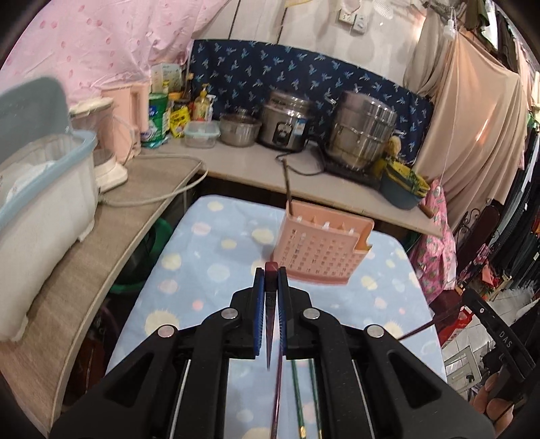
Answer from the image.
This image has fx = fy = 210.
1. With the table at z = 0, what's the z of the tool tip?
To bring its tips level with the table, the hand must descend 23.7 centimetres.
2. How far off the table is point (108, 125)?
Measured up from the table, point (108, 125) is at 20.7 centimetres.
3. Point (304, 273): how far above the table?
Point (304, 273) is 2.1 centimetres above the table.
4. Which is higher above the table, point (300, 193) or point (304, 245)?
The one that's higher is point (304, 245).
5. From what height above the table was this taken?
The lens's height over the table is 34.2 centimetres.
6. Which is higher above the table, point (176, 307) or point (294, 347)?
Of point (176, 307) and point (294, 347), point (294, 347) is higher.
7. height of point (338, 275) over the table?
Relative to the table, the height of point (338, 275) is 2.8 centimetres.
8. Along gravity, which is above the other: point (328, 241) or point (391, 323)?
The one that's higher is point (328, 241).
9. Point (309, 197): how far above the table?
Measured up from the table, point (309, 197) is at 2.4 centimetres.
